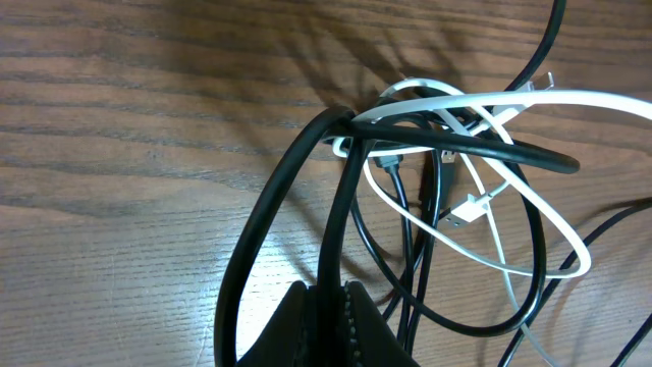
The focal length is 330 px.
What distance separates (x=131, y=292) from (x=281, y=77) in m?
0.127

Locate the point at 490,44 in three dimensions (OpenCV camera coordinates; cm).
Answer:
(8.9, -7.7, 18.0)

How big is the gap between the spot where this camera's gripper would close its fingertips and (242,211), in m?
0.085

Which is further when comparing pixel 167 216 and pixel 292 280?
pixel 292 280

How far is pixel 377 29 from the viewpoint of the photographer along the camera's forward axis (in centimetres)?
16.3

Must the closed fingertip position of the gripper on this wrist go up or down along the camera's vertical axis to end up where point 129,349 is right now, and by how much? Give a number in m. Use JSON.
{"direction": "down", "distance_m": 0.051}

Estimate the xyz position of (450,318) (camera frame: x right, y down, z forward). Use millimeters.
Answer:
(81, 88, 217)

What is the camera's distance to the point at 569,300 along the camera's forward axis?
0.243 meters

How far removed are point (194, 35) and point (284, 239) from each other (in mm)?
105

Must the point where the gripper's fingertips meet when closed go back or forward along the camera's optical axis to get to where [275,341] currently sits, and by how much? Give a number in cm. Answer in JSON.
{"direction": "back", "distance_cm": 3.3}

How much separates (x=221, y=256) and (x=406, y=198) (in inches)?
4.13

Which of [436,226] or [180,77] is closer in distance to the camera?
[180,77]

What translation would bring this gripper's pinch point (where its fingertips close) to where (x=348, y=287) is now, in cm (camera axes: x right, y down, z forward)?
(0.6, -0.6, -0.8)

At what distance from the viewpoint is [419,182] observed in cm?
18.8

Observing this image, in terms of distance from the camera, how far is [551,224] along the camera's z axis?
0.725 ft

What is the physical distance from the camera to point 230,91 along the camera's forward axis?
0.152m

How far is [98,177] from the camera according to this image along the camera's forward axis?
5.76 inches

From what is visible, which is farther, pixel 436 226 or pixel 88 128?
pixel 436 226

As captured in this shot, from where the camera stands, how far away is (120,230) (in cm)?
15.3

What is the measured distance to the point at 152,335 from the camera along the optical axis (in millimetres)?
169

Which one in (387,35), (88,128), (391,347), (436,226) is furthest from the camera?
(436,226)

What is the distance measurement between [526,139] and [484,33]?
0.069 m

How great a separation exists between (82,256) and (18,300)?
33mm

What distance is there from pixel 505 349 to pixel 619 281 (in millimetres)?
107

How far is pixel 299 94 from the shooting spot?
160mm

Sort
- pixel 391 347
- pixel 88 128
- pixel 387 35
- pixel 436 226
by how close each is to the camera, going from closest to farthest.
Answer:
1. pixel 391 347
2. pixel 88 128
3. pixel 387 35
4. pixel 436 226

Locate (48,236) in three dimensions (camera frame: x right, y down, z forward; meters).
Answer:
(-0.125, 0.023, 0.146)
